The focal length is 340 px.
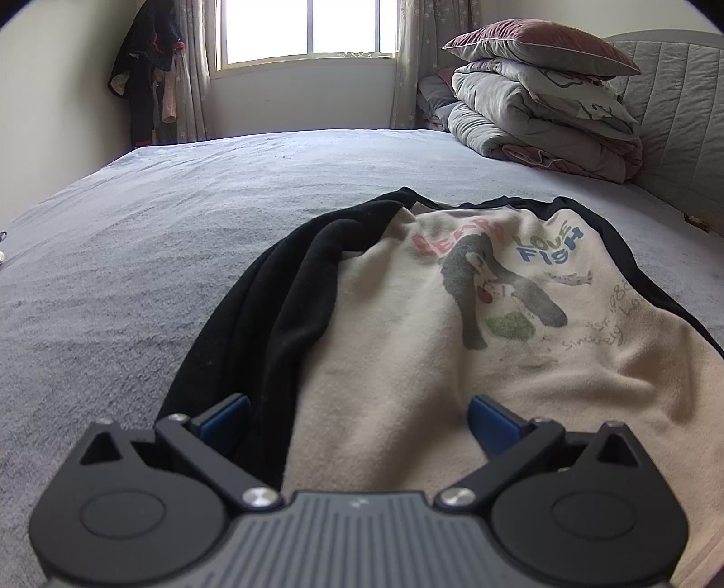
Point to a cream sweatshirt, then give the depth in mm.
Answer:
(452, 353), 166 mm

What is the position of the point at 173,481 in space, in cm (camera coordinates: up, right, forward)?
(-3.4, -3.9, 5.7)

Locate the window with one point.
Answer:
(307, 27)

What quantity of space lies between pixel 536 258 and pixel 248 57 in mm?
2682

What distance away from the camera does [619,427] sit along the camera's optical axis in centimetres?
7.2

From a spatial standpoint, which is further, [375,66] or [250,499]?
[375,66]

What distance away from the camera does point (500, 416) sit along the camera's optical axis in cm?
10.4

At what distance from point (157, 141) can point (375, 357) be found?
2.62 metres

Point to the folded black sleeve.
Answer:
(281, 308)

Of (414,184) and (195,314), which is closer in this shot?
(195,314)

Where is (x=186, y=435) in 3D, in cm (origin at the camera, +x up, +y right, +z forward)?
(-3.1, -4.6, 7.8)

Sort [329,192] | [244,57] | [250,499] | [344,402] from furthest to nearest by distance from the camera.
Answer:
1. [244,57]
2. [329,192]
3. [344,402]
4. [250,499]

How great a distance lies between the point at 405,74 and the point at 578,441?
2484mm

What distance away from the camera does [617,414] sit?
13.1 cm

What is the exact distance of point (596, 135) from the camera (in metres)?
0.67

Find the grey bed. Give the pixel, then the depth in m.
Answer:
(135, 253), 0.293 m

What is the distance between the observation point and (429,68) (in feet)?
6.05

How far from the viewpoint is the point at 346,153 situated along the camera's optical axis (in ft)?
2.40

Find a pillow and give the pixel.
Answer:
[539, 49]

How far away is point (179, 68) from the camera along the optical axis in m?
1.61

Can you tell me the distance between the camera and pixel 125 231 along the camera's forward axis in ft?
1.16

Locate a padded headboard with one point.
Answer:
(679, 113)

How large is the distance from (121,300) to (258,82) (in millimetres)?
2472
